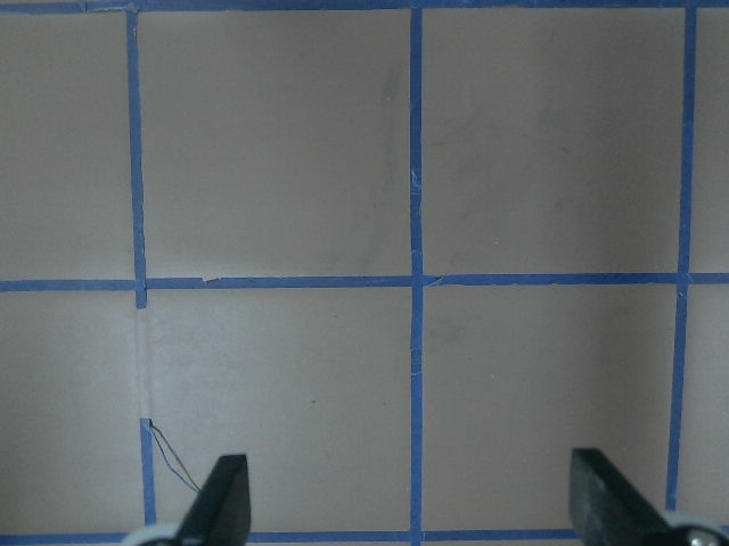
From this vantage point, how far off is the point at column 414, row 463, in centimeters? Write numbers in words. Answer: Forty-nine centimetres
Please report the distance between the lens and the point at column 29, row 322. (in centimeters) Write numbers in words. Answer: Forty-seven centimetres
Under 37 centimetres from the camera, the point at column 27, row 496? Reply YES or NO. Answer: NO
